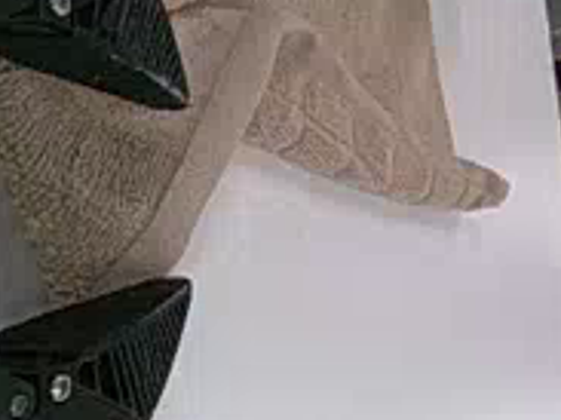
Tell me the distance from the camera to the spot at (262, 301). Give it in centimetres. approx. 25.8 centimeters
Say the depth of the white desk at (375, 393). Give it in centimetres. approx. 29.5 centimeters
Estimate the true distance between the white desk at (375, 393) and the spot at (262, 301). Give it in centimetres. approx. 7.7 centimeters
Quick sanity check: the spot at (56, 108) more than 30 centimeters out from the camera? no
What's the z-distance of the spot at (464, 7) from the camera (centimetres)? approx. 43.9 centimeters
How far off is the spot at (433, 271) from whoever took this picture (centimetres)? approx. 34.8 centimeters
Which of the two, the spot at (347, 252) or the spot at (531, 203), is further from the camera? the spot at (531, 203)
